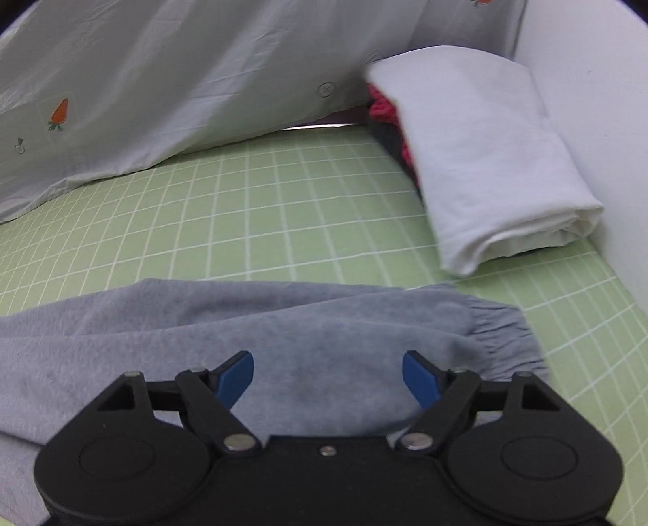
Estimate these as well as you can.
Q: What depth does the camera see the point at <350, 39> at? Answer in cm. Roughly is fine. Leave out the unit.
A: 31
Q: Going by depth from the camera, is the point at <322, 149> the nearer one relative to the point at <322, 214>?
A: No
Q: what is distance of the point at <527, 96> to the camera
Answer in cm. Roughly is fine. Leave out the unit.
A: 30
